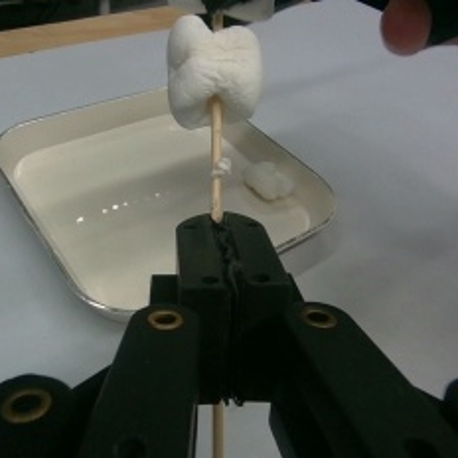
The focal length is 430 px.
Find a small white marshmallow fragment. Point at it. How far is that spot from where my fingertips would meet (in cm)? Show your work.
Where the fingertips would meet: at (212, 265), depth ≈ 11.4 cm
Small white marshmallow fragment: at (269, 178), depth ≈ 25.3 cm
Ahead = object depth − fingertip depth = 25.3 − 11.4 = 13.9 cm
Right of the fingertips ≈ 4.6 cm
Down from the fingertips ≈ -4.2 cm
Total distance = √(ahead² + right² + down²) = √(13.9² + 4.6² + (-4.2)²) = 15.2 cm
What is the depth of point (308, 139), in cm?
30.1
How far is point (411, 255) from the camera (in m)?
0.233
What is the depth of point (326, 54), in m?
0.399
